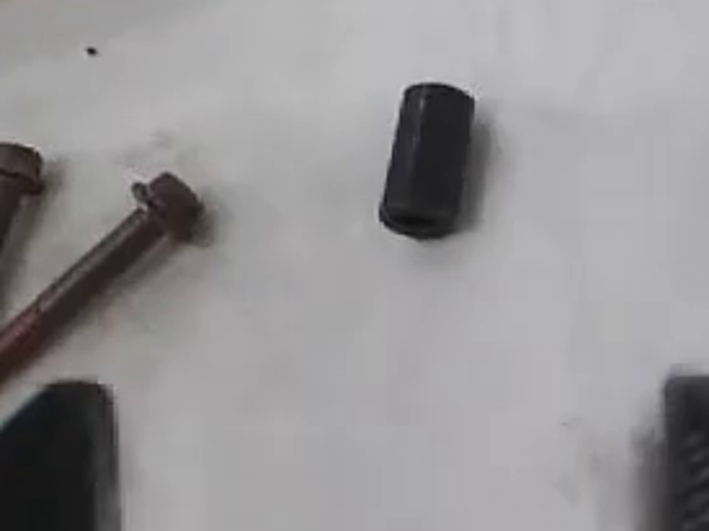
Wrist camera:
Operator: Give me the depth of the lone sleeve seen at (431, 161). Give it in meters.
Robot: 0.286 meters
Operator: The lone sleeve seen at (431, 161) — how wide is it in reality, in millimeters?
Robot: 19 millimeters
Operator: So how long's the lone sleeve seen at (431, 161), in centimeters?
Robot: 3.6 centimeters
